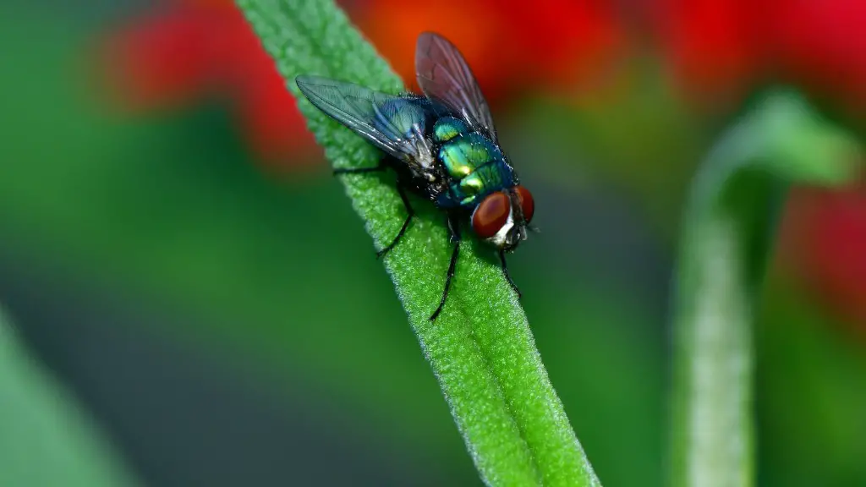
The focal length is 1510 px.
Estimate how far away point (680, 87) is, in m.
0.061
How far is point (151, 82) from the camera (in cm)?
6.6
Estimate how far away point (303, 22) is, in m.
0.045
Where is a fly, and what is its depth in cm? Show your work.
Position in the image: (435, 149)
Opposite edges: (316, 76), (518, 294)
Size in pixels = √((518 − 316)² + (294 − 76)²) = 297 px
Real size ≈ 1.1 cm
Depth = focal length × real size / size in pixels = 1510 × 1.1 / 297 = 5.6 cm
